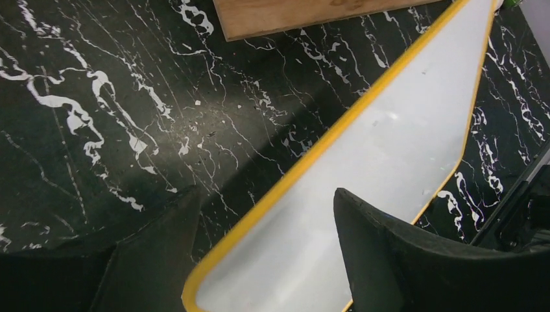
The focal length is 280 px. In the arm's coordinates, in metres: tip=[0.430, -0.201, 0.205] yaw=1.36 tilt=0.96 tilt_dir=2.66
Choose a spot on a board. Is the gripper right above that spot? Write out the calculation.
Board: pixel (251, 17)
Spot straight below the gripper: (209, 179)
Gap right in the picture ≈ 0.045 m
Gap up in the picture ≈ 0.192 m
Picture right, in the arm's axes = (cos(yaw), sin(yaw)) = (cos(1.36), sin(1.36)) = (0.209, 0.978)
Picture up, in the arm's axes = (-sin(yaw), cos(yaw)) = (-0.978, 0.209)
Move = gap right · picture right + gap up · picture up = 0.045 · (0.209, 0.978) + 0.192 · (-0.978, 0.209) = (-0.178, 0.084) m
New position = tip + move = (0.430, -0.201) + (-0.178, 0.084) = (0.252, -0.117) m
Length of the move = √((-0.178)² + 0.084²) = 0.197 m
Lined up (within 0.02 m)? 0.197 ≥ 0.02, so no
